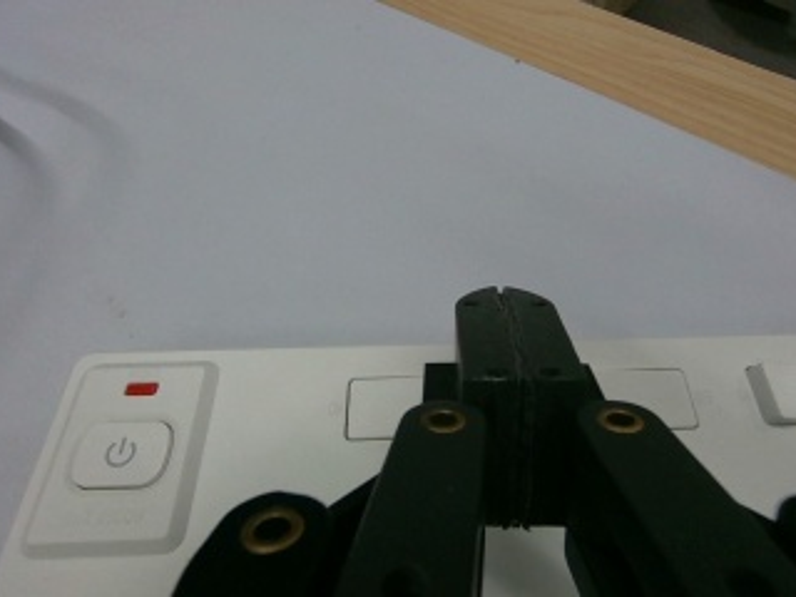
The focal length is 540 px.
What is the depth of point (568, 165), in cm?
19.2
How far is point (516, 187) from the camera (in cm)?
18.5
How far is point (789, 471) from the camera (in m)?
0.107
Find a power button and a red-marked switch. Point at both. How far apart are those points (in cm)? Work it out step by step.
Power button: at (123, 448), depth ~ 10.7 cm
Red-marked switch: at (138, 389), depth ~ 11.4 cm
Offset in the image plane ~ 1.1 cm
Depth offset = 11.4 - 10.7 = 0.7 cm
Distance = sqrt(offset in the image plane**2 + depth offset**2) = sqrt(1.1**2 + 0.7**2) = 1.3 cm
